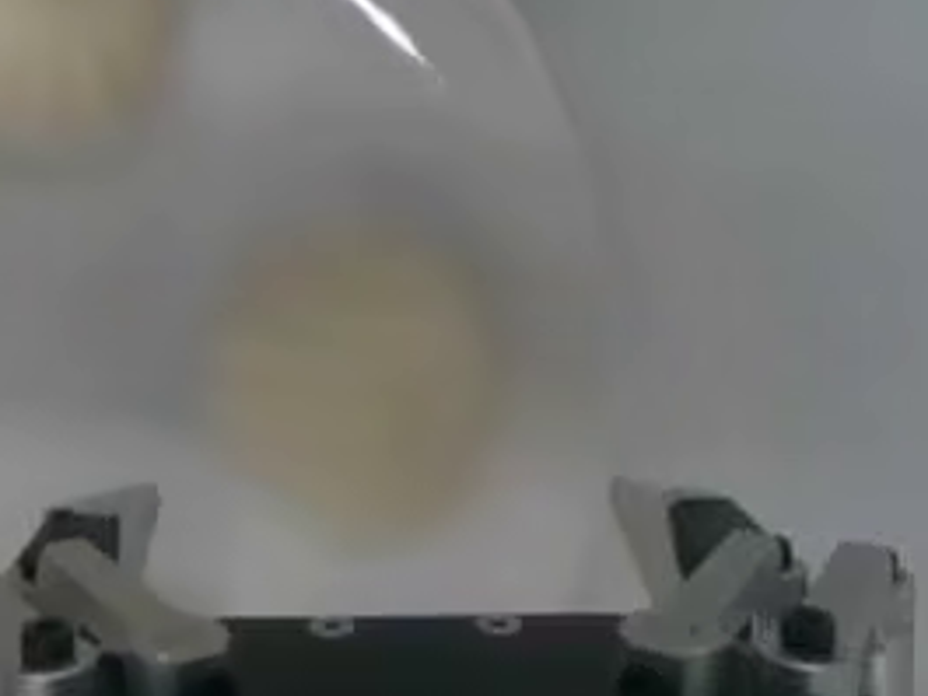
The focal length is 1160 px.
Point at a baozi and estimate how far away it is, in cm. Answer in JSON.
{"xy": [355, 368], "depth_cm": 31.4}
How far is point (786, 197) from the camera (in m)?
0.375
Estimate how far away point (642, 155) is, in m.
0.359
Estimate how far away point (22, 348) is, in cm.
28.9
